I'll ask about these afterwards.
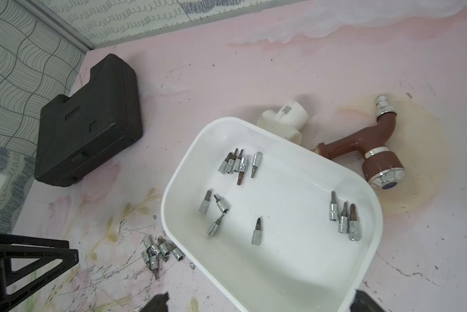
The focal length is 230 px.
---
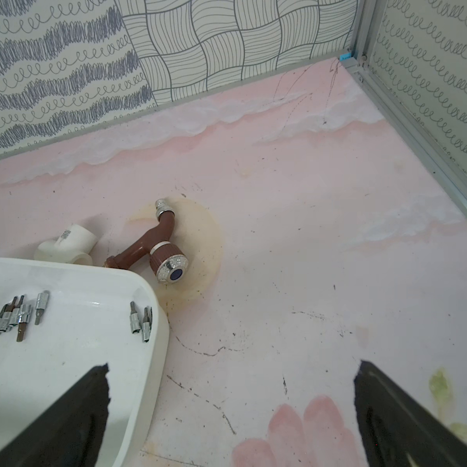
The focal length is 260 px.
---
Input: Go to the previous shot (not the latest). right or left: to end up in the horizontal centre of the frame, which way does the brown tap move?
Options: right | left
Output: left
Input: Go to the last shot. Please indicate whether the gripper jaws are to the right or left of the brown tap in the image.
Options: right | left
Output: right
